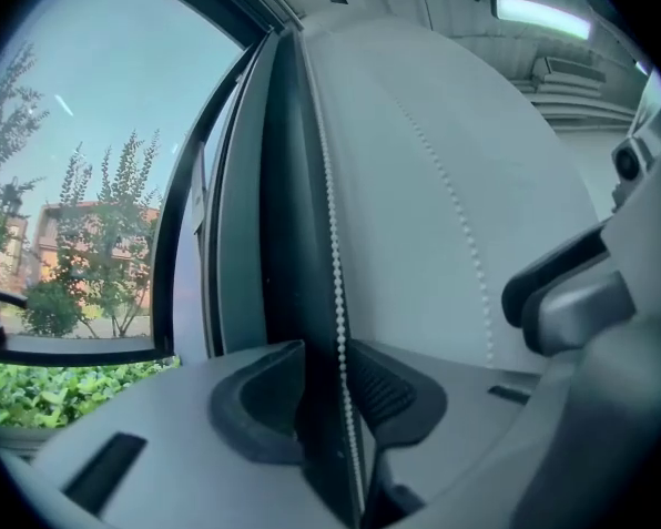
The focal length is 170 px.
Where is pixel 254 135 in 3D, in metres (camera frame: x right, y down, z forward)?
(-0.069, -0.118, 0.122)

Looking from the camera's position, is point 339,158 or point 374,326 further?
point 339,158

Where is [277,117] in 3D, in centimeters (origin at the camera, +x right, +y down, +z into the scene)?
(-5.3, -15.2, 13.3)

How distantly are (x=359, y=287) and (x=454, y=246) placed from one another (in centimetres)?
7.9

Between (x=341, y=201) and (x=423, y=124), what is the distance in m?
0.12

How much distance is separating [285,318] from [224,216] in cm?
7.9

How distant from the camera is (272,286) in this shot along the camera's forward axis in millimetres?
118

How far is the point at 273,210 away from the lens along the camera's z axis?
0.12 metres

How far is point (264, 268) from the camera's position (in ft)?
0.39

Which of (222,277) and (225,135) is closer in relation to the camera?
(222,277)

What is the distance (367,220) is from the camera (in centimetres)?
12.9

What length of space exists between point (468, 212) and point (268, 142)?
184 millimetres

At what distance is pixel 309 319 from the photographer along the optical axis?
0.11 meters

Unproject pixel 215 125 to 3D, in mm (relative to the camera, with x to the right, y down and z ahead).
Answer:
(-207, -253, 211)

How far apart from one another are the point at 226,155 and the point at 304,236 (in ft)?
0.29

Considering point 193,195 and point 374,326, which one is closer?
point 374,326

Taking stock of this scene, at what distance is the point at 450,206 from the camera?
112mm

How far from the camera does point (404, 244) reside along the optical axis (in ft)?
0.40

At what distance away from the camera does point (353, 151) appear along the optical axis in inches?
5.66

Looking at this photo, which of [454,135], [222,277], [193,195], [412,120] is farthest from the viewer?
[193,195]

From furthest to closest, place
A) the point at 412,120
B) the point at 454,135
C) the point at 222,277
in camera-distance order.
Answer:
the point at 412,120 > the point at 454,135 > the point at 222,277

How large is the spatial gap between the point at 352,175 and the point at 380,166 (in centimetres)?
2.8

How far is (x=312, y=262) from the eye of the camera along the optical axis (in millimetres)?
114
